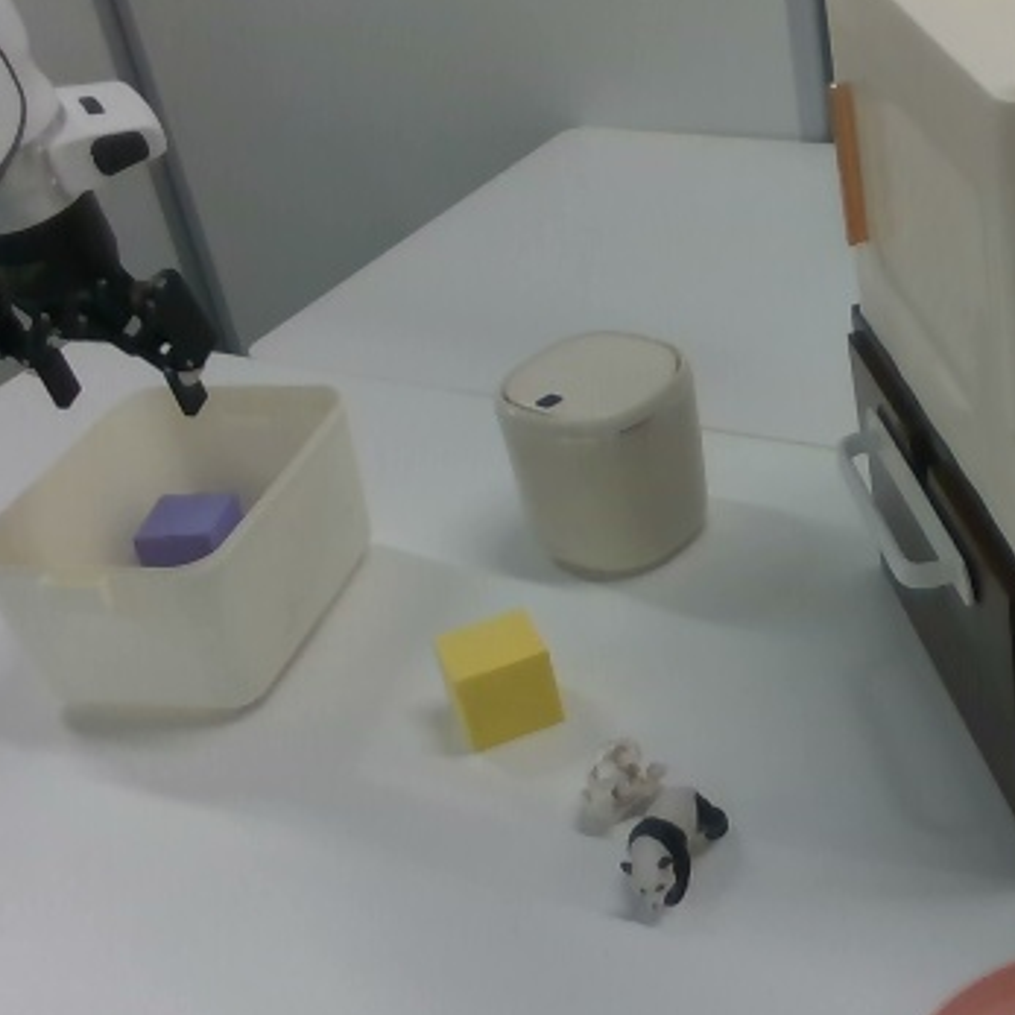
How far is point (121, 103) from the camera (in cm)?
103.8
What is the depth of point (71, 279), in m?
1.050
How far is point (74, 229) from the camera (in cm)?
103.7
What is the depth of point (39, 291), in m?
1.048
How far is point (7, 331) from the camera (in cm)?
114.1
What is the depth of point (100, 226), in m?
1.060
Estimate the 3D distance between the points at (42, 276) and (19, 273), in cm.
1.3
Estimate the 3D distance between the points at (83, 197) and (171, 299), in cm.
7.6
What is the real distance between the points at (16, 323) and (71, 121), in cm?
18.3
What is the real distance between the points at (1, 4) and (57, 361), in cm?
27.0
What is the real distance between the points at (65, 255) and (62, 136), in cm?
7.4
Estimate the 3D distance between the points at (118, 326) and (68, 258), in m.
0.064
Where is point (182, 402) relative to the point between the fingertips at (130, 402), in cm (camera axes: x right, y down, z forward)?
4.4, 0.2, -2.8
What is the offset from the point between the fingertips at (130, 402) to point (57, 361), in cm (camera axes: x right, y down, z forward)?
-4.4, -2.6, -0.9
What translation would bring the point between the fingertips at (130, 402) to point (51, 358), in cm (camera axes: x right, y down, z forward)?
-4.6, -2.7, -1.5
